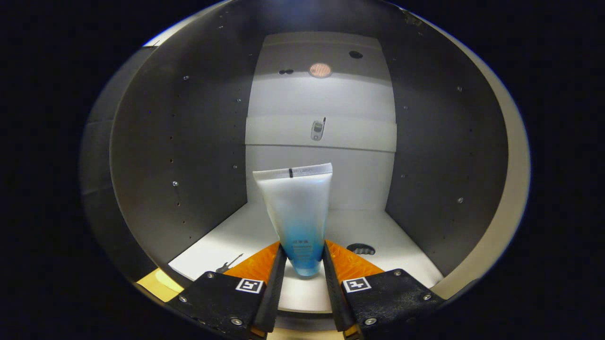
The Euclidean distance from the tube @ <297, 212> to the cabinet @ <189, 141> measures 18 cm.
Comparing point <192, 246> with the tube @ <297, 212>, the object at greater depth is point <192, 246>.
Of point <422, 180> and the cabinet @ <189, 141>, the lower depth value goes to the cabinet @ <189, 141>.
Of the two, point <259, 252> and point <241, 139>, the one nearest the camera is point <259, 252>.
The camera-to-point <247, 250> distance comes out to 18 cm.
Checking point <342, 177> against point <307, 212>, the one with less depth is point <307, 212>.
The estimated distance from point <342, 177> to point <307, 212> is 22 cm.
